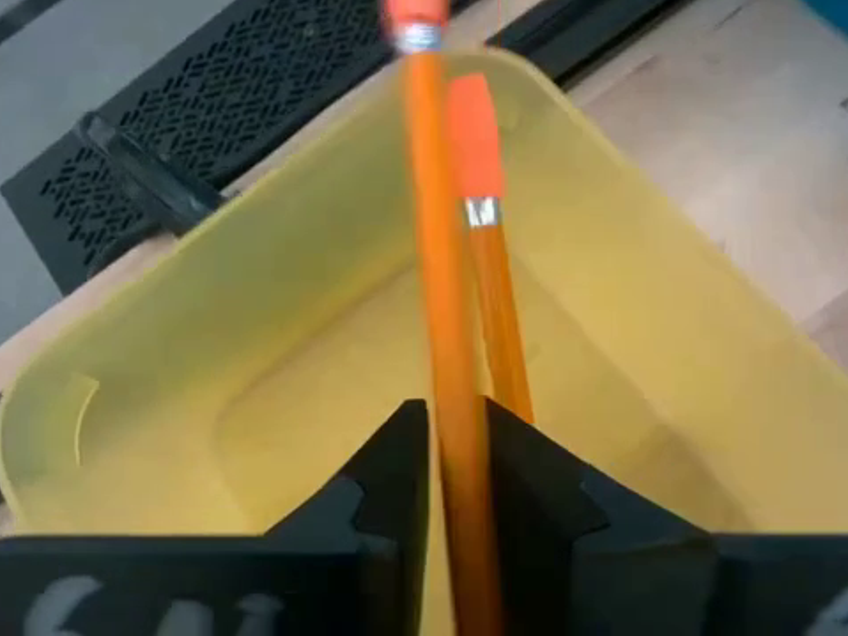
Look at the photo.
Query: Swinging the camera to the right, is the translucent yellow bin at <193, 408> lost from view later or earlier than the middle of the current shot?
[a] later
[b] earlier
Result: [b]
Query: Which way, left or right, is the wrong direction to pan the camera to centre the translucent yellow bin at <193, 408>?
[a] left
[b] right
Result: [b]
